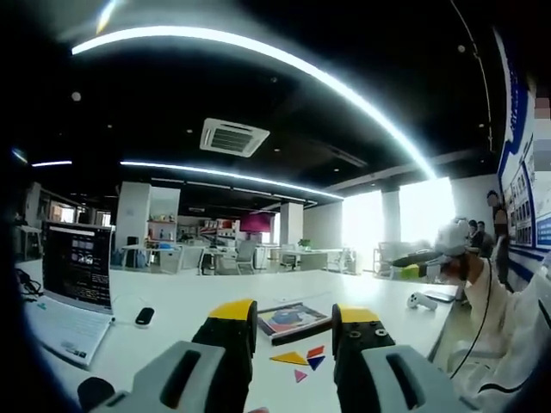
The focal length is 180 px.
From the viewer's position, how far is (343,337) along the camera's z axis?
2.74 inches

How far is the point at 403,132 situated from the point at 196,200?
5.14 meters

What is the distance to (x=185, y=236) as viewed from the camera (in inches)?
174.21

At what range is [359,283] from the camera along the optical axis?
969 millimetres

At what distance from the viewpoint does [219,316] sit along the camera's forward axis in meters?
0.08

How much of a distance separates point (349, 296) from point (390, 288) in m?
0.26

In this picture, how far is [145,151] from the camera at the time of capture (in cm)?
261.0

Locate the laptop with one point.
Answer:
(76, 280)

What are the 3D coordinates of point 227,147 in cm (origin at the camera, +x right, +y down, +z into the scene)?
(-93.3, -110.6, 254.6)

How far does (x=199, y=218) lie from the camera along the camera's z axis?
4.65m

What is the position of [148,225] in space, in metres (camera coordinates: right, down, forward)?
(-2.887, 0.136, 2.944)

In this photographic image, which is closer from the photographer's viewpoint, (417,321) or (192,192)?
(417,321)

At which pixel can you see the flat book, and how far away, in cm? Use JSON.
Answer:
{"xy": [291, 320], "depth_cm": 45.4}

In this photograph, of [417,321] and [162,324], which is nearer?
[162,324]

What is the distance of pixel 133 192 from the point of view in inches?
142.17

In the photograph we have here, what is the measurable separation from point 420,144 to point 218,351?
3804mm

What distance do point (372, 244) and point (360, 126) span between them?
283.8 cm

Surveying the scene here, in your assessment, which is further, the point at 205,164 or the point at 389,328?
the point at 205,164

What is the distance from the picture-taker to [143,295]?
0.48 meters
